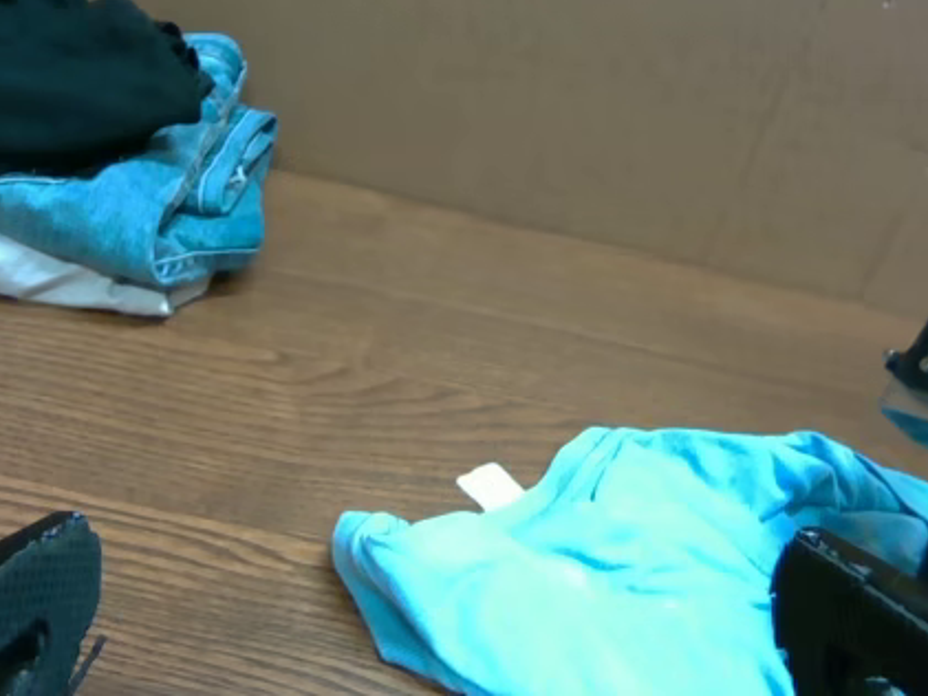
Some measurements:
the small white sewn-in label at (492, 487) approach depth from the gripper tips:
198 mm
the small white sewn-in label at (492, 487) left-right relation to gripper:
right
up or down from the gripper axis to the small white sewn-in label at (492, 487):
down
